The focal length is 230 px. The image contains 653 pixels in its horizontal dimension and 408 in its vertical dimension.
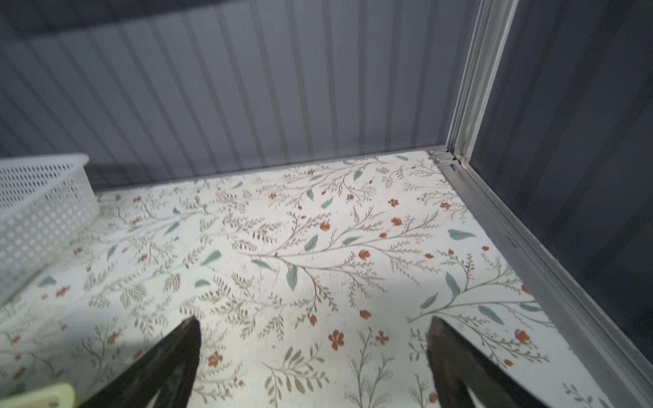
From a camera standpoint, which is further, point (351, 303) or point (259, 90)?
point (259, 90)

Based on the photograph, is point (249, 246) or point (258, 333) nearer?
point (258, 333)

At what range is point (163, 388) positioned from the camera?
76 mm

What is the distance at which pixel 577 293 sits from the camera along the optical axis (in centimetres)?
26.5

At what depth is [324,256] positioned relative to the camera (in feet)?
1.016

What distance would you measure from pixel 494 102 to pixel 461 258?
0.918 ft

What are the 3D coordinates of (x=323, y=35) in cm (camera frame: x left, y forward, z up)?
(-1.4, 38.1, 25.5)

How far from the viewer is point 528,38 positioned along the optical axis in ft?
1.028

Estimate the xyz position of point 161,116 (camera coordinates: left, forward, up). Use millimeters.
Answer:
(313, 465, 156)

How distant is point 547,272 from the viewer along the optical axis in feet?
0.912

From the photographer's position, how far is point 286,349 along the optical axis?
235mm

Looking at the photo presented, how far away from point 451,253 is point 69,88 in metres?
0.701

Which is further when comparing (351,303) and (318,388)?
(351,303)

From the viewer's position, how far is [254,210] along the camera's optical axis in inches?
15.75

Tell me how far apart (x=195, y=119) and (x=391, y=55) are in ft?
1.290

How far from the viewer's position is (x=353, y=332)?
0.778ft

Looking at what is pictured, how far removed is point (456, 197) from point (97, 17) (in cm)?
62.8

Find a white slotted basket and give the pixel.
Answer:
(35, 205)
